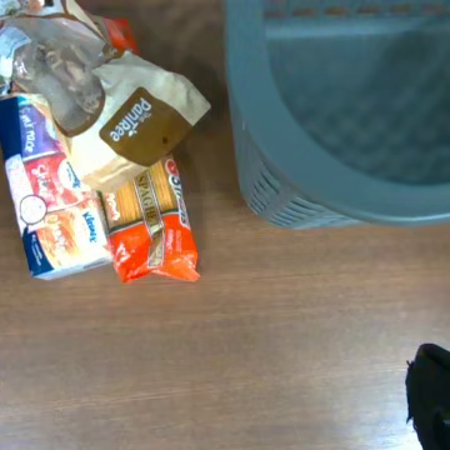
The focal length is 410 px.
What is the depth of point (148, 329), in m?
0.411
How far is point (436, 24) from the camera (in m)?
0.466
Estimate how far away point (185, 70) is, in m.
0.469
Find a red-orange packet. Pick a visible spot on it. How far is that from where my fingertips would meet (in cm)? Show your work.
Where the fingertips would meet: pixel (210, 369), depth ≈ 9.5 cm
Red-orange packet: pixel (153, 243), depth ≈ 38.4 cm
Ahead = object depth − fingertip depth = 38.4 − 9.5 = 28.9 cm
Right of the fingertips ≈ -5.7 cm
Down from the fingertips ≈ -1.8 cm
Straight-line distance = √(ahead² + right² + down²) = √(28.9² + (-5.7)² + (-1.8)²) = 29.5 cm
